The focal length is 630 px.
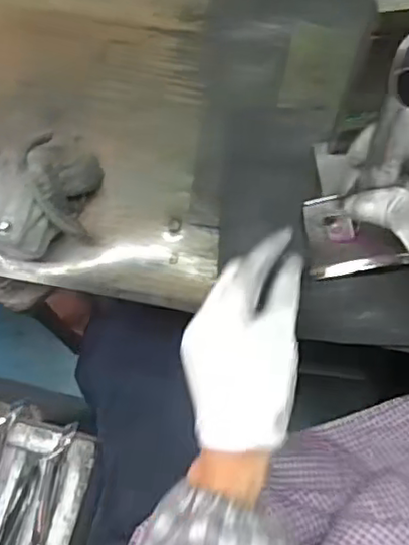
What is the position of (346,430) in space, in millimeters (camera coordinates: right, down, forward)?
(131, 144, 607)

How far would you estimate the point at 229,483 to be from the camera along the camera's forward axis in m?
0.384

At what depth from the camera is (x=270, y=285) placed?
404mm

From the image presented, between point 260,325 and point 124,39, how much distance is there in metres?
0.295

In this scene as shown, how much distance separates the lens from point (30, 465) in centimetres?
72.1

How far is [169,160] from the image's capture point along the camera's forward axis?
503 millimetres

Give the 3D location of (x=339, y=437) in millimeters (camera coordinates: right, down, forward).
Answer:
(123, 149, 600)

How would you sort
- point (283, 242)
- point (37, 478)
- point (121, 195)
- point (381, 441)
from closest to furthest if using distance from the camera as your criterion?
point (283, 242), point (121, 195), point (381, 441), point (37, 478)

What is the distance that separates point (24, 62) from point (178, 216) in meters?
0.195

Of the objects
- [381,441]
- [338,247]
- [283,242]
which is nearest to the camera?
[283,242]

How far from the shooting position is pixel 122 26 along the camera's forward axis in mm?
539

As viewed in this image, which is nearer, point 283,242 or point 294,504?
point 283,242

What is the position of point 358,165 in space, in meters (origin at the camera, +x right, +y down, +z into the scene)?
(0.097, -0.067, 0.391)

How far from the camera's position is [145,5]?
0.542 metres

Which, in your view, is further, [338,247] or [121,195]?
[121,195]

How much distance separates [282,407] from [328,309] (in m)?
0.112

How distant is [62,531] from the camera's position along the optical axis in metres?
0.674

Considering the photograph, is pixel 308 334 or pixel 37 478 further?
pixel 37 478

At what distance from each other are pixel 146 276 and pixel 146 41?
0.681ft

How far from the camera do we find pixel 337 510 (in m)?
0.515

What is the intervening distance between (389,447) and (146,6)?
1.475ft

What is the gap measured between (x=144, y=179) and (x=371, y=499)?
308 millimetres

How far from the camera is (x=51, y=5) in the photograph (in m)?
0.540
